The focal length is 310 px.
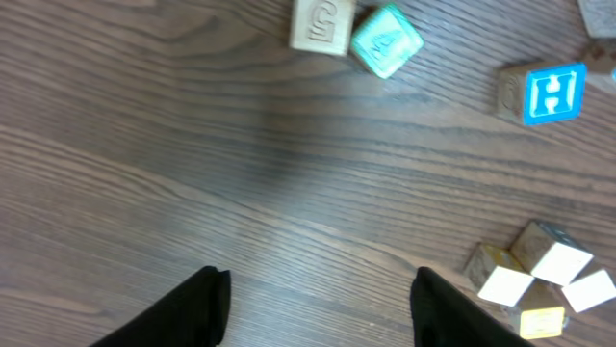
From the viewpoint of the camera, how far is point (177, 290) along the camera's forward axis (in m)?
0.074

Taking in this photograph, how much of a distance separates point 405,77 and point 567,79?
87mm

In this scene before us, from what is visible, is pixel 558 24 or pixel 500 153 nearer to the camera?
pixel 558 24

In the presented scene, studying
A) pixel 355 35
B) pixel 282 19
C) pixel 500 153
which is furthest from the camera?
pixel 500 153

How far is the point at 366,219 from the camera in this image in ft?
0.812

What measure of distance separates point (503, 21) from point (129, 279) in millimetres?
353

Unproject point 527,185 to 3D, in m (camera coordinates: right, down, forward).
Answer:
(0.163, 0.009, 0.231)

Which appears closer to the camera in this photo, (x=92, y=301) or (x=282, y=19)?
(x=282, y=19)

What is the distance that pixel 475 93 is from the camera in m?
0.208

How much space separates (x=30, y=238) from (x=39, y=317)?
0.096 metres

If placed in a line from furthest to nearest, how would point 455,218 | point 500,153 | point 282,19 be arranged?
point 455,218 → point 500,153 → point 282,19

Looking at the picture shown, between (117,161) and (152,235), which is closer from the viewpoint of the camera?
(117,161)

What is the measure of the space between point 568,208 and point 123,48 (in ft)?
1.119

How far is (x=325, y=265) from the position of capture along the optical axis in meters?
0.266

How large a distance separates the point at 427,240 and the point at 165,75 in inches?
9.14

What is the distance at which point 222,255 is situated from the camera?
267 millimetres

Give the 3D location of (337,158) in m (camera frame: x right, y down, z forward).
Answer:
(0.020, -0.011, 0.229)

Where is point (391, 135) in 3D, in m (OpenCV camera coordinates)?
(0.058, -0.027, 0.221)

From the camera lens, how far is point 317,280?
0.273 meters

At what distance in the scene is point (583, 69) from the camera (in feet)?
0.553

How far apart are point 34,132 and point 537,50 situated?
356 mm

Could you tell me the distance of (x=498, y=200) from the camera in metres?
0.236

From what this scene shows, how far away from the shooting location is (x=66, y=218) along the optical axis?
10.22 inches
